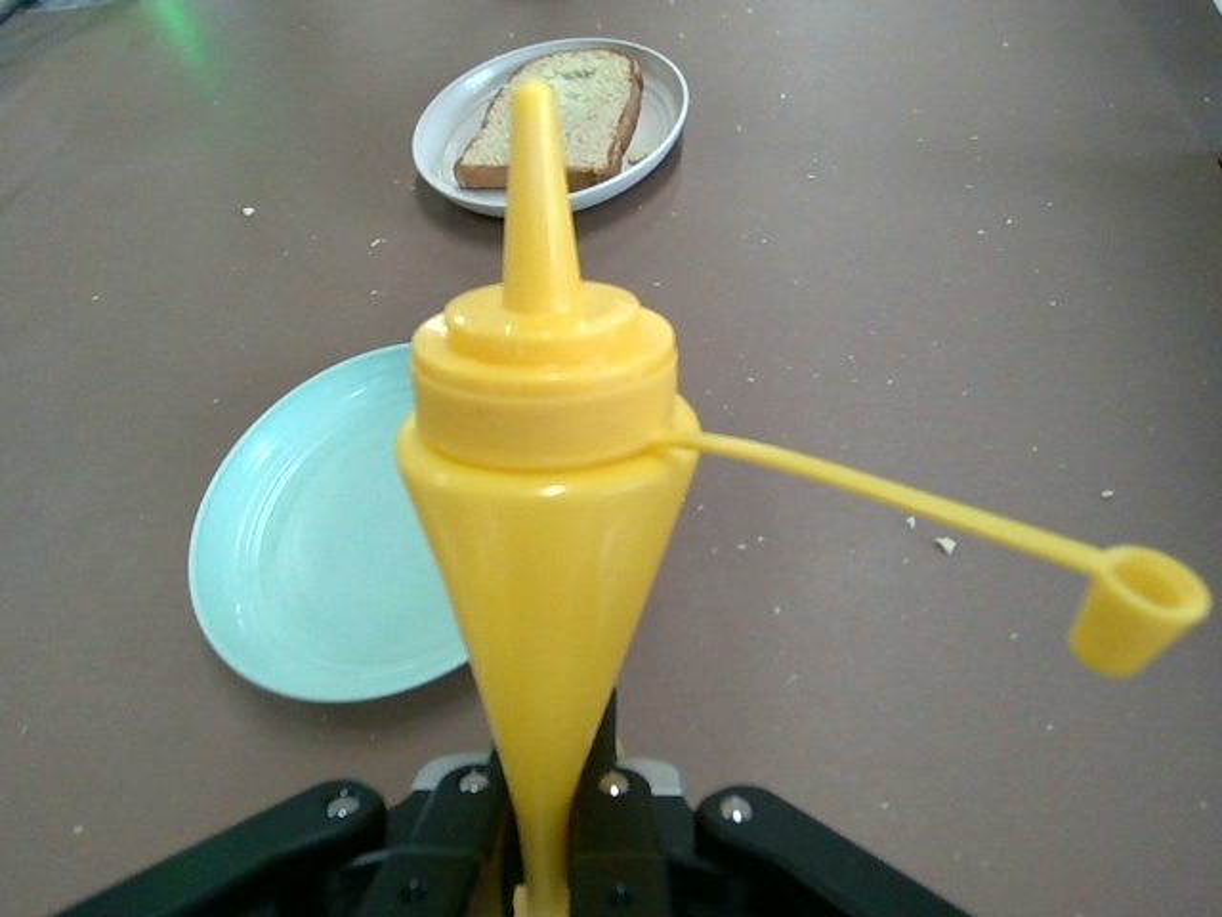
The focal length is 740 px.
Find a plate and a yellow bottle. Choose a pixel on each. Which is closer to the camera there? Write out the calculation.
Plate: at (319, 600), depth ≈ 35.7 cm
Yellow bottle: at (545, 491), depth ≈ 8.5 cm
Comparison: 8.5 < 35.7
Closer: yellow bottle
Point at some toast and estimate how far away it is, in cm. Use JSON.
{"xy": [596, 81], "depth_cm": 53.6}
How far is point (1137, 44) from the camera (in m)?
0.501
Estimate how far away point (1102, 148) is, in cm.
45.1
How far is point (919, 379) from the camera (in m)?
0.379
